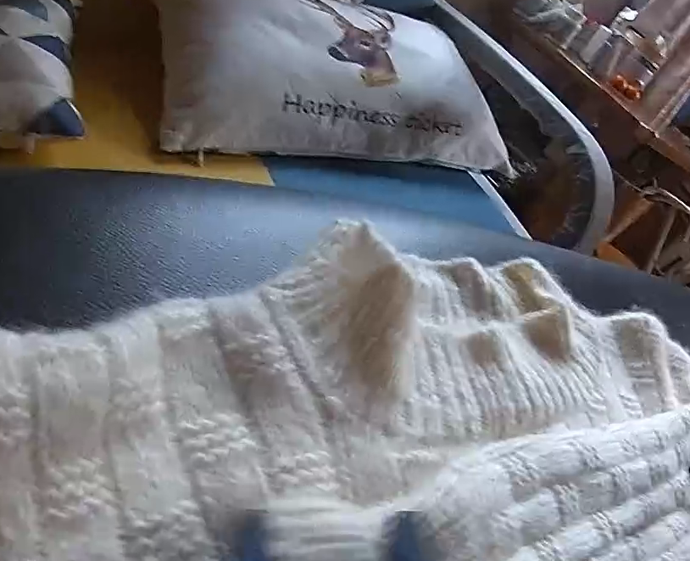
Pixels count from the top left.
[INFO] the surface at (345, 523) vs the surface at (425, 56) farther: the surface at (425, 56)
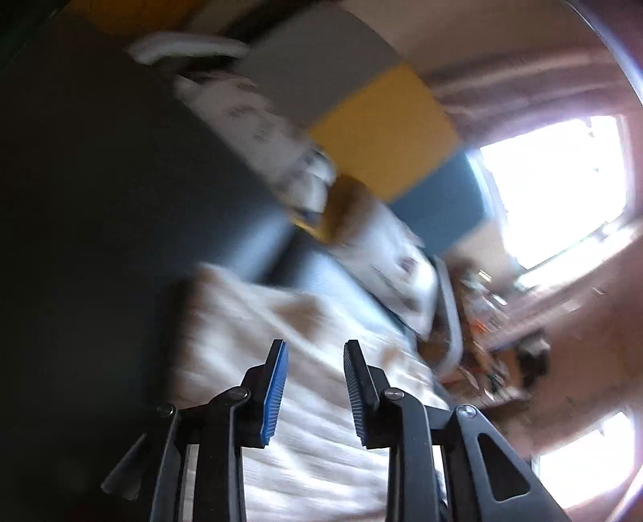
[INFO] the surface at (124, 192) vs the surface at (521, 275) farther: the surface at (521, 275)
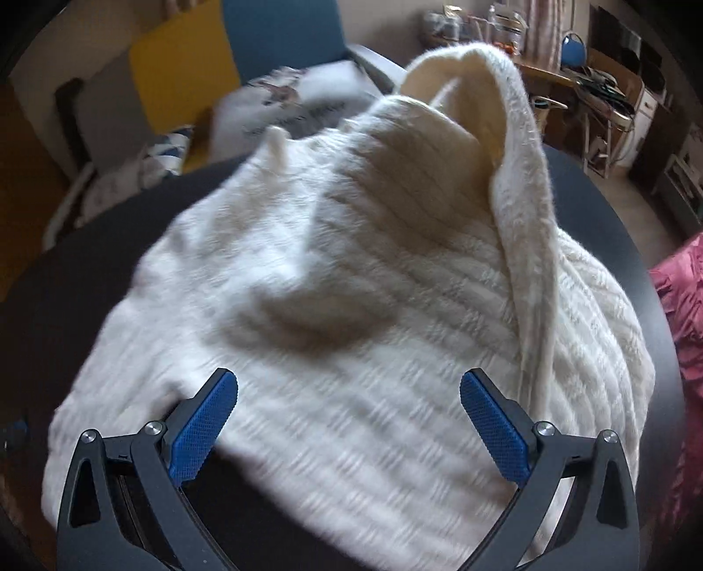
[INFO] the surface at (416, 222) vs the surface at (258, 127) farther: the surface at (258, 127)
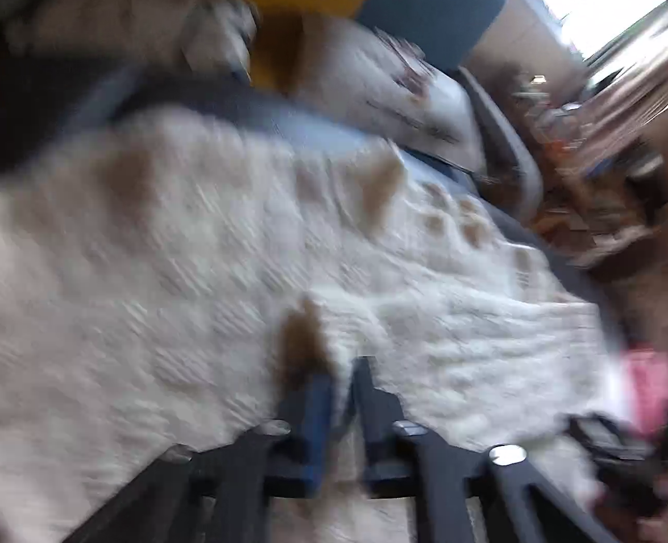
[INFO] the surface at (365, 288) vs the surface at (591, 397) farther: the surface at (591, 397)
